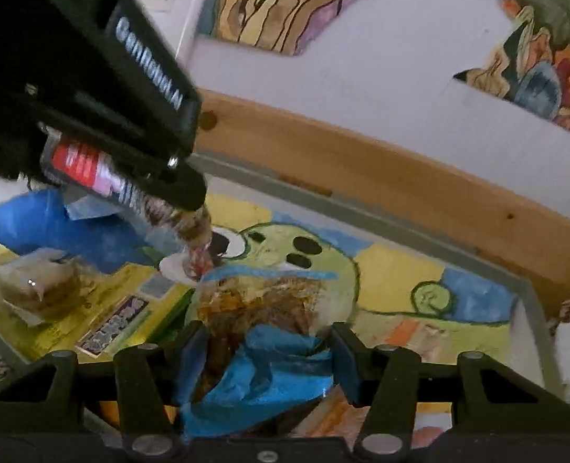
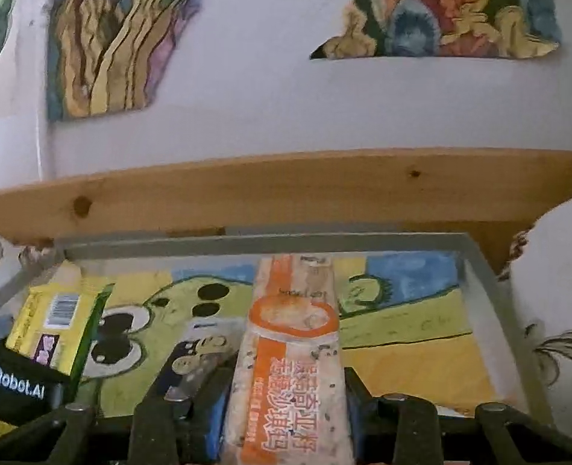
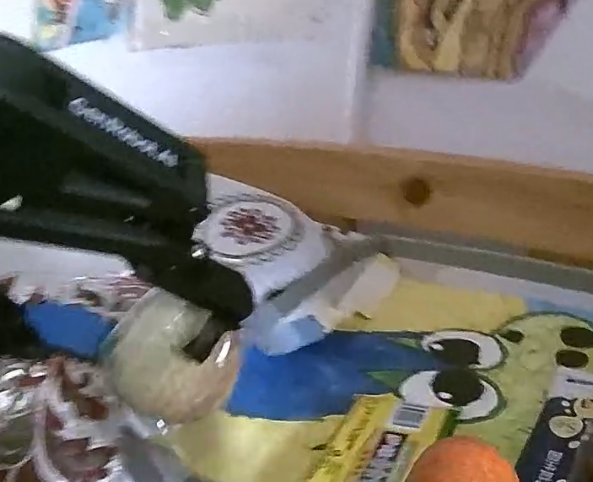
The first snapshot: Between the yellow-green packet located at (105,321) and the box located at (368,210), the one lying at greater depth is the box.
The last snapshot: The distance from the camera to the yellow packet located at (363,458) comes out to 26.7 centimetres.
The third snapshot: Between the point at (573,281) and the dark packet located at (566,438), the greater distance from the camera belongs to the point at (573,281).
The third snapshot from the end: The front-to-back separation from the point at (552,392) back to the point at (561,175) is 14.7 centimetres.
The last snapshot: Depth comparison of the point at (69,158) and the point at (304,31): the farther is the point at (304,31).
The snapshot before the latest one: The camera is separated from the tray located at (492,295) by 24.0 centimetres.
